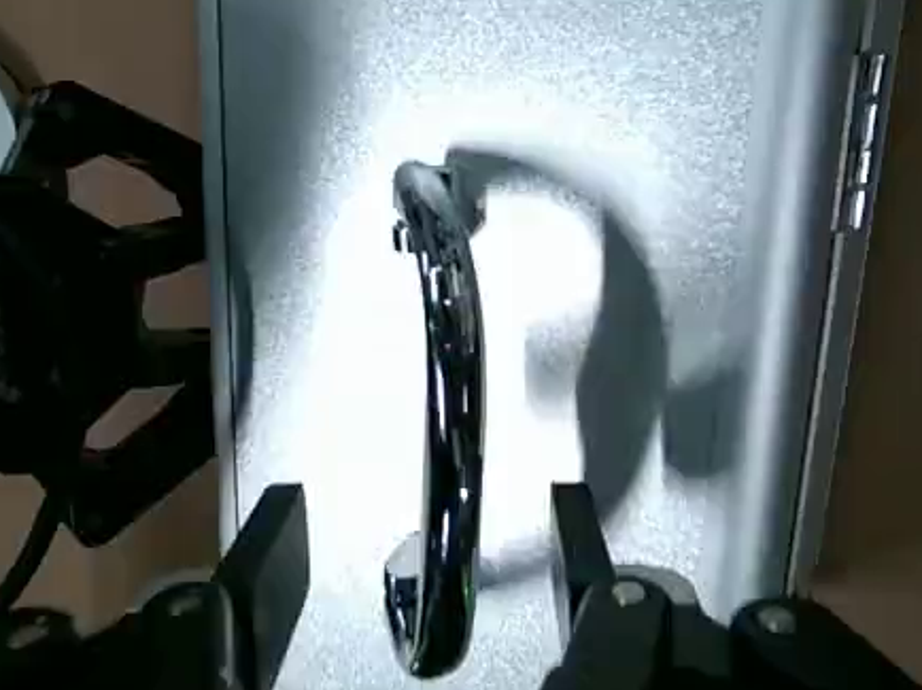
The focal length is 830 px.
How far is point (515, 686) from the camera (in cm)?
20.0
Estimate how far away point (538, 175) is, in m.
0.170
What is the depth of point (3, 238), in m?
0.210
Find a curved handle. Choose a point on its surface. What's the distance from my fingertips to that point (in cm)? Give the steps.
Where the fingertips would meet: at (431, 516), depth ≈ 15.6 cm
Curved handle: at (442, 395), depth ≈ 15.8 cm
Ahead = object depth - fingertip depth = 15.8 - 15.6 = 0.2 cm
Right of the fingertips ≈ 0.2 cm
Down from the fingertips ≈ -2.2 cm
Distance = sqrt(ahead^2 + right^2 + down^2) = sqrt(0.2^2 + 0.2^2 + (-2.2)^2) = 2.2 cm
